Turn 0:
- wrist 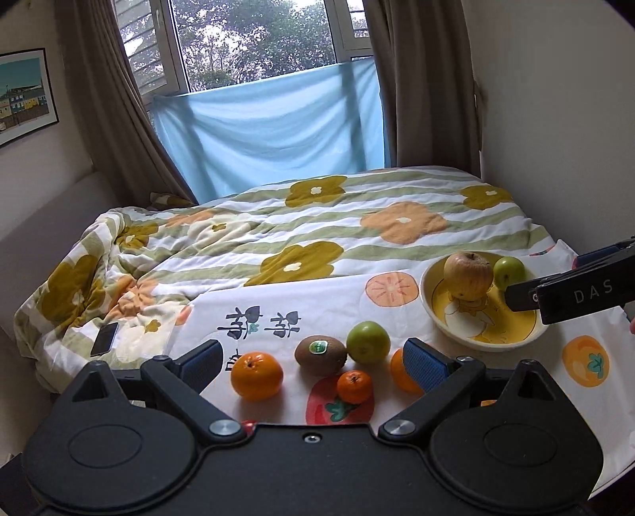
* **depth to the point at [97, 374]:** 0.077 m
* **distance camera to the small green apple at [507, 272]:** 0.358 m
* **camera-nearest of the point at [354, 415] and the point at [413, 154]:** The point at [354, 415]
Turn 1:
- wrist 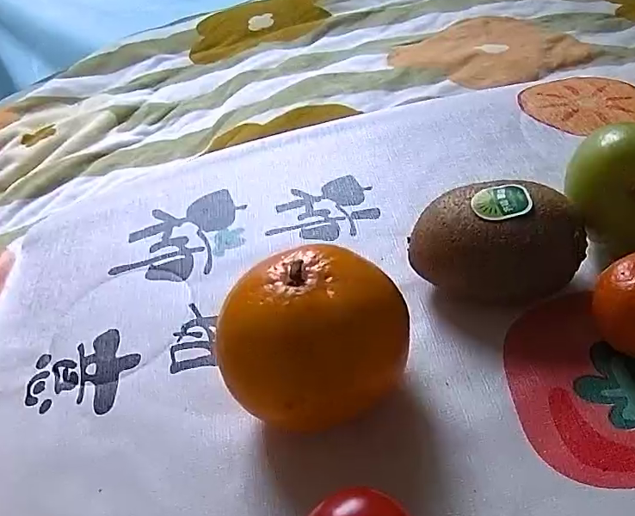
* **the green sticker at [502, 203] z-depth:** 0.219 m
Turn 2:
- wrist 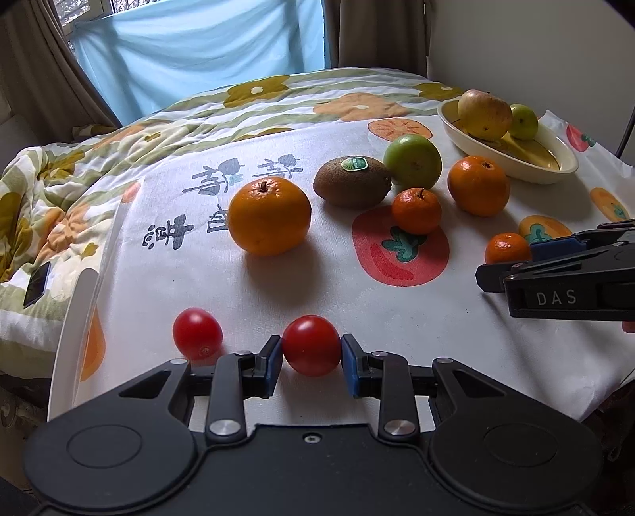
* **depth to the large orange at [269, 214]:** 0.191 m
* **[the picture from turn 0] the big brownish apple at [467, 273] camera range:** 0.351 m
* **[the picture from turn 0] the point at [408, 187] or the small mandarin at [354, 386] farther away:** The point at [408, 187]
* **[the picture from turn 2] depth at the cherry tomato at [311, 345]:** 0.141 m
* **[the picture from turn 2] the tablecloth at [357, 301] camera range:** 0.192 m
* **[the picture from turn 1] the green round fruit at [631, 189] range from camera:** 0.215 m
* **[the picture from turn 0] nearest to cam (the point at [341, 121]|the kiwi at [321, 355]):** The kiwi at [321, 355]
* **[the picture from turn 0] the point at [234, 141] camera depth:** 1.544 m
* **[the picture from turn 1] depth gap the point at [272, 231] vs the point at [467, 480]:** 0.123 m
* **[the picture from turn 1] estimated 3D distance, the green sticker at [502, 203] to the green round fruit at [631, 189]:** 0.050 m
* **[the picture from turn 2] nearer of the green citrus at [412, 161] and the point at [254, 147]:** The green citrus at [412, 161]
